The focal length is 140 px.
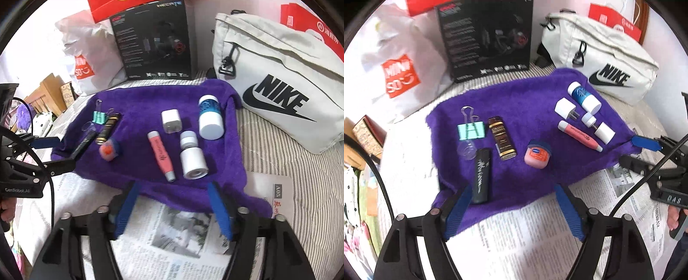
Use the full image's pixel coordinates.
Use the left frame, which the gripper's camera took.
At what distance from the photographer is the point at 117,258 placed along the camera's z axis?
0.11 m

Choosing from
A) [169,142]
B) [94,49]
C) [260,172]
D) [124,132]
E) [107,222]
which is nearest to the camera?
[107,222]

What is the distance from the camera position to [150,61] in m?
0.33

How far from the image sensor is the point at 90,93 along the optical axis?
0.40m

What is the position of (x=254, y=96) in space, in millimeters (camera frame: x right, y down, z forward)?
(147, -80, 204)

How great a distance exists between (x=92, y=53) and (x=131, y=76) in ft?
0.49

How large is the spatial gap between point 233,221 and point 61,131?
45.6 cm

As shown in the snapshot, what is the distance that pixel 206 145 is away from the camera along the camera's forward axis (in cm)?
20.0

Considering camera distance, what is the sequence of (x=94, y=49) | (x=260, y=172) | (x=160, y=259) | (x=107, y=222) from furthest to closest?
1. (x=94, y=49)
2. (x=260, y=172)
3. (x=160, y=259)
4. (x=107, y=222)

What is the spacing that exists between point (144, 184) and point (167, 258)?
9.5cm

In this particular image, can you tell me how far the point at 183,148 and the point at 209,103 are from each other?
0.09 m

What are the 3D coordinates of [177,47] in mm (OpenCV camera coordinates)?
(13, -229, 280)

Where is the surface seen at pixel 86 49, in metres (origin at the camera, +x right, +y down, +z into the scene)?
(-0.227, -0.246, 0.248)

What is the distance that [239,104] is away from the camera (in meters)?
0.24

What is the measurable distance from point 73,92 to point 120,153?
2.389 feet

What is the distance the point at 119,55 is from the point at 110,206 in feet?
1.40

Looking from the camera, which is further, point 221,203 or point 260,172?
point 260,172

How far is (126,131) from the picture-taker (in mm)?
245

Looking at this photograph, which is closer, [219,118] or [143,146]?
[219,118]

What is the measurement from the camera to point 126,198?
8.1 cm

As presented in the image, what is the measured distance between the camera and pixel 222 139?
201mm

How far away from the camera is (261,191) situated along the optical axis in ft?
0.46

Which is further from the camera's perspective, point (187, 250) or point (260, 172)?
point (260, 172)
